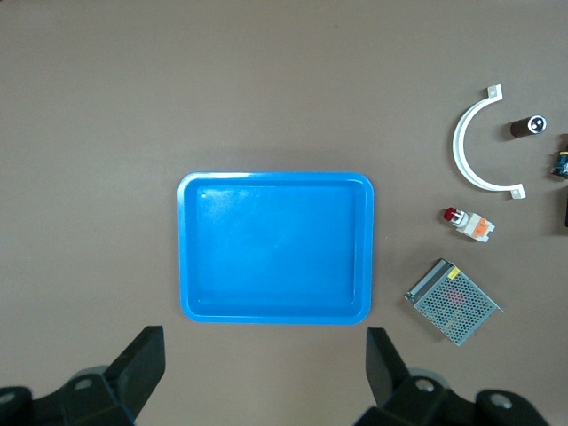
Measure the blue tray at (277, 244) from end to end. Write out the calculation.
Physical size ≈ 33.1 cm
Endpoints: (179, 248), (371, 248)
Size in pixels = 371 - 179 = 192 px
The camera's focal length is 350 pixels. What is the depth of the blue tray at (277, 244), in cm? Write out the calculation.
Depth = focal length · physical size / size in pixels = 350 · 33.1 / 192 = 60.3 cm
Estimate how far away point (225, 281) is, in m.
0.626
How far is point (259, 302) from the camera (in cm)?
62.8
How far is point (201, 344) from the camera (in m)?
0.638
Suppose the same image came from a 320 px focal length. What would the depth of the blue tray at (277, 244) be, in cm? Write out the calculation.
Depth = focal length · physical size / size in pixels = 320 · 33.1 / 192 = 55.2 cm
